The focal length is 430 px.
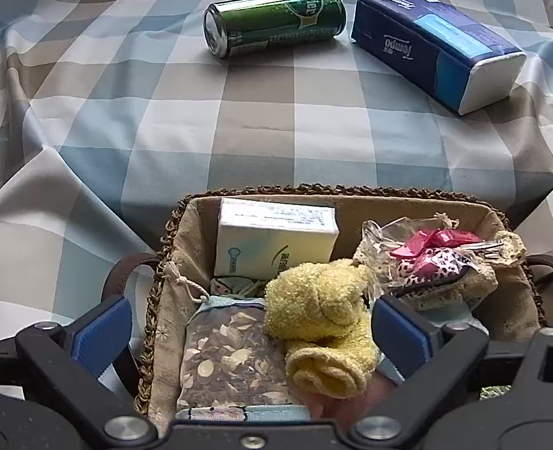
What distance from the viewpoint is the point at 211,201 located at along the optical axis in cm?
27.5

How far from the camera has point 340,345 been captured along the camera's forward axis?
0.715 feet

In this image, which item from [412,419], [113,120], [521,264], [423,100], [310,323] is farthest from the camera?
[423,100]

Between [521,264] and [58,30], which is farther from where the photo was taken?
[58,30]

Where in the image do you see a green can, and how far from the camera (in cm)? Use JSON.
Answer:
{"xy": [276, 23], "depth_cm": 38.1}

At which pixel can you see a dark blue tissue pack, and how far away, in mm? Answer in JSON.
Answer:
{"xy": [434, 48], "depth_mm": 342}

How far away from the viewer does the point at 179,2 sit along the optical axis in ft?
1.64

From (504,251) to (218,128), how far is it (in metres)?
0.23

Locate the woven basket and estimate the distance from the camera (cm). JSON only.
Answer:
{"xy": [504, 223], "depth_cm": 27.2}

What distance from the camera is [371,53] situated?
1.367 ft

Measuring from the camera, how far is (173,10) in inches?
18.81

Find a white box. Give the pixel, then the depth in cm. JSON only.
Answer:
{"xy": [276, 239], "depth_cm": 26.2}

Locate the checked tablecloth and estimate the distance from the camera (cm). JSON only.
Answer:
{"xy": [112, 104], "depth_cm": 34.5}

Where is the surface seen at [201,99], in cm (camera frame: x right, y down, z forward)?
(-6.4, -10.8, 35.3)

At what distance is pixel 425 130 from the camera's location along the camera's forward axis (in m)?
0.34

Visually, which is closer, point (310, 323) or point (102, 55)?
point (310, 323)

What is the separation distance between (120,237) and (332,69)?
0.25 metres

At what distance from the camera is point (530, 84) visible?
384 millimetres

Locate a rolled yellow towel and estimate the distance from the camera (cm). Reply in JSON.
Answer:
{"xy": [322, 318], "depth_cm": 21.4}

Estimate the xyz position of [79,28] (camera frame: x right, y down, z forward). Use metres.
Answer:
(-0.240, -0.238, 0.444)

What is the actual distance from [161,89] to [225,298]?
0.21 metres

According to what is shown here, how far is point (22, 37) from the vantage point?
16.69 inches

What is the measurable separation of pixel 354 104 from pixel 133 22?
11.55 inches
